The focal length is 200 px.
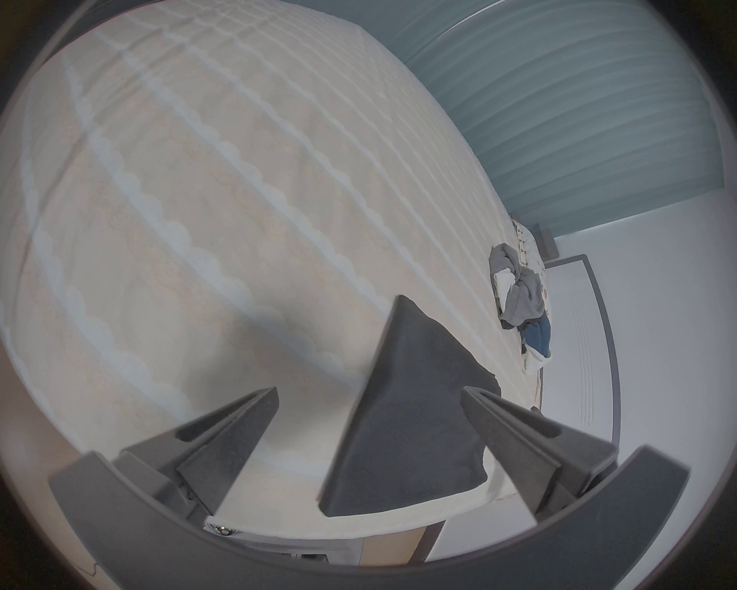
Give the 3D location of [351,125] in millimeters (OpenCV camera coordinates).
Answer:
(-22, -232, 222)

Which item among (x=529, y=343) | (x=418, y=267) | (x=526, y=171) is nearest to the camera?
(x=418, y=267)

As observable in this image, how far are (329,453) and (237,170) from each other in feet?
0.756

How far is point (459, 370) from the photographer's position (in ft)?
0.786

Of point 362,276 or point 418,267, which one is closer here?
point 362,276

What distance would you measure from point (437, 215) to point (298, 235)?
0.850 feet

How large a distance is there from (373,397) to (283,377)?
0.239 feet

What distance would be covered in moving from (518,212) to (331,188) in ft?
5.872

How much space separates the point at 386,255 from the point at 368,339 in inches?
3.64

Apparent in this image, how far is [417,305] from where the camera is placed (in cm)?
23.0

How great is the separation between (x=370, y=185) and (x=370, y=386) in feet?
0.707

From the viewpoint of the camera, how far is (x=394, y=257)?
8.66 inches

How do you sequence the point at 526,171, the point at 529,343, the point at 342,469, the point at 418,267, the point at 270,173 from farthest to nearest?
the point at 526,171, the point at 529,343, the point at 418,267, the point at 270,173, the point at 342,469

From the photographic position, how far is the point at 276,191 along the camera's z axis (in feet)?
0.468

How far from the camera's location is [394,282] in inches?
8.31

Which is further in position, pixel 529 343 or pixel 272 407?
pixel 529 343

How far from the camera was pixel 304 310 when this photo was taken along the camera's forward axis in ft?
0.468

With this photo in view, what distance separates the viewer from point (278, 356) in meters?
0.123

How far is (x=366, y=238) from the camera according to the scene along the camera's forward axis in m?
0.198

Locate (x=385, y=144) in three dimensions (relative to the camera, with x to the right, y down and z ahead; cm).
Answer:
(2.9, -23.3, 26.3)

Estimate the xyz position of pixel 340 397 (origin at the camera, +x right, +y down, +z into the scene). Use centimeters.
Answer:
(-2.1, 8.0, 14.5)

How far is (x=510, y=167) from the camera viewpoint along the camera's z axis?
1046 millimetres

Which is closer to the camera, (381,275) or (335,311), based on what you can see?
(335,311)
